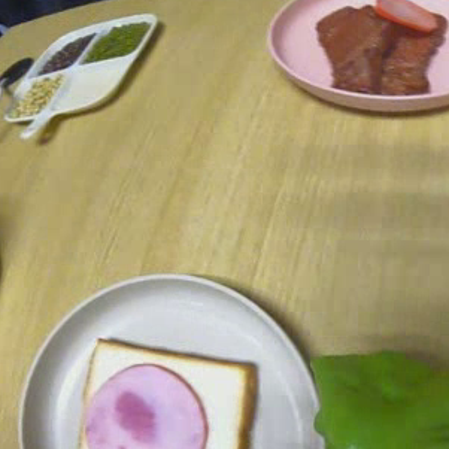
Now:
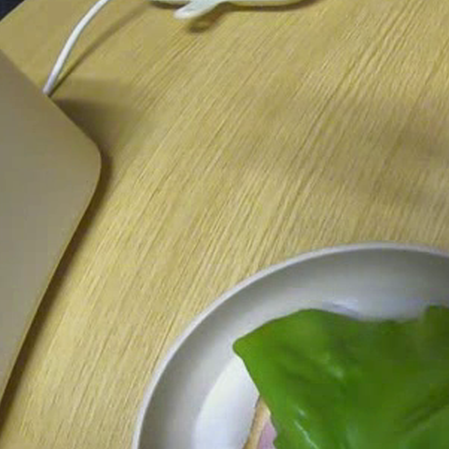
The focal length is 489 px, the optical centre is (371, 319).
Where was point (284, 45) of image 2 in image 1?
[97, 141]
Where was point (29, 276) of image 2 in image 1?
out of view
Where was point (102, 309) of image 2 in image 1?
[8, 357]
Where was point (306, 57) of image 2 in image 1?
[110, 149]
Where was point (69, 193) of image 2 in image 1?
out of view
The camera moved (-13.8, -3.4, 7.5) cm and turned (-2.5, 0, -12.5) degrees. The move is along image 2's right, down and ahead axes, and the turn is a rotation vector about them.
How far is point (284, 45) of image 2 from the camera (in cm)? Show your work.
Same point in image 1: (97, 141)
Lens distortion: too large to triangulate
Depth ~ 27.1 cm
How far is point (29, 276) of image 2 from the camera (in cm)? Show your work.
Same point in image 1: out of view, so can't triangulate
Depth ~ 19.2 cm
